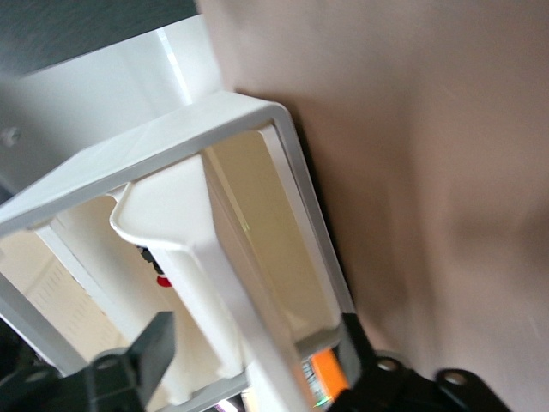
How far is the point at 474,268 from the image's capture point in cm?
13.2

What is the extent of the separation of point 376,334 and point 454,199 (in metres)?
0.244

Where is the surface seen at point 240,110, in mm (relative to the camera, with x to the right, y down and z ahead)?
(-32, -87, 290)

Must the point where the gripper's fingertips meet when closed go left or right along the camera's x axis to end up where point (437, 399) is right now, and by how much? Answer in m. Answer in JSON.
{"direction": "right", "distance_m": 0.059}

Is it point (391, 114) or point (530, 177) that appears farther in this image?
point (391, 114)

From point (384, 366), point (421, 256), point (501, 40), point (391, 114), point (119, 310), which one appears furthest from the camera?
point (119, 310)

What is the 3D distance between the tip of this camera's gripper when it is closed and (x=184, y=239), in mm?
62

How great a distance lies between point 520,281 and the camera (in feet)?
0.364

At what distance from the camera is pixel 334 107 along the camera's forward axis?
200 millimetres

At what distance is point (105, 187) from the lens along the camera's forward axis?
0.846 feet

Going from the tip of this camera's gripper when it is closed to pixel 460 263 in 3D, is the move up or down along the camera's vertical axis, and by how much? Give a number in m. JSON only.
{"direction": "up", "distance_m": 0.039}

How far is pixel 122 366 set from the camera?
10.7 centimetres

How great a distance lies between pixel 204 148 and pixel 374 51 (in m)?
0.165

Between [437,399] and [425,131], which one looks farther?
[425,131]

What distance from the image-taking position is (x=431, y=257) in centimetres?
16.2

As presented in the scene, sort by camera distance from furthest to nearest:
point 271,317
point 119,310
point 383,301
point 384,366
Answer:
1. point 119,310
2. point 383,301
3. point 271,317
4. point 384,366

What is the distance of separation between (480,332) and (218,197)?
0.186 meters

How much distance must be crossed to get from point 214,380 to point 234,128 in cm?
30.8

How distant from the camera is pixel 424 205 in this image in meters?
0.150

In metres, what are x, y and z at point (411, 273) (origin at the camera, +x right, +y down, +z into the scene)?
(0.078, 0.037, 0.192)

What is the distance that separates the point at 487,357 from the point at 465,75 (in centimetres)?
12.5

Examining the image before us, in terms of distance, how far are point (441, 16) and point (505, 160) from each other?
4.7cm

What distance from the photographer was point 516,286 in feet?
0.373

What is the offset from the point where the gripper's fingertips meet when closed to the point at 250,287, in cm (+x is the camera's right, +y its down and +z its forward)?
(-0.6, -1.5, 3.5)

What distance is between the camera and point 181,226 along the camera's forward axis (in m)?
0.191

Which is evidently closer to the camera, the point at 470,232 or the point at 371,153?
the point at 470,232

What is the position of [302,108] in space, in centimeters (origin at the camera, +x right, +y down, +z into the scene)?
(2.0, -8.0, 26.2)
